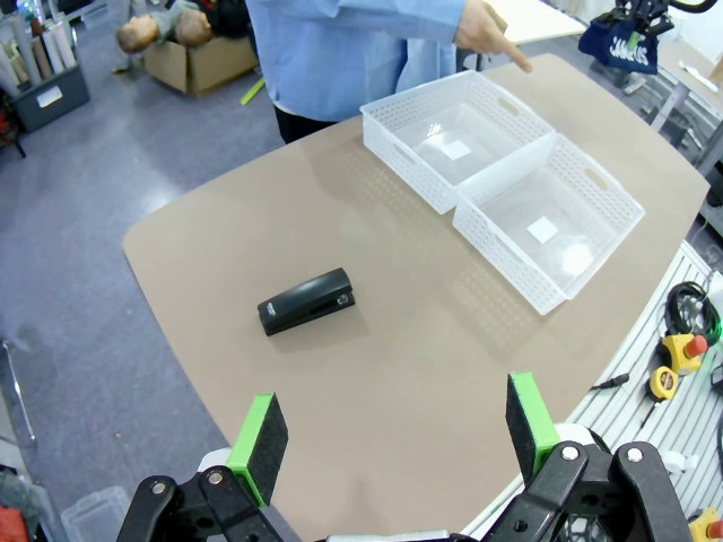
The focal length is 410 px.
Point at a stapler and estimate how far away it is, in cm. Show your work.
Position in the image: (307, 300)
Edges: (260, 319), (350, 284)
Span in pixels = √((350 - 260)² + (319 - 284)²) = 97 px
Physical span ≈ 11.4 cm
Depth = focal length · physical span / span in pixels = 410 · 11.4 / 97 = 48.2 cm
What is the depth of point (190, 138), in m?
1.963
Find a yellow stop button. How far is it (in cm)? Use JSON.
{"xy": [678, 344], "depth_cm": 63.3}
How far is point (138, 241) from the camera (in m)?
0.545
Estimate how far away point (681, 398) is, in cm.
63.2
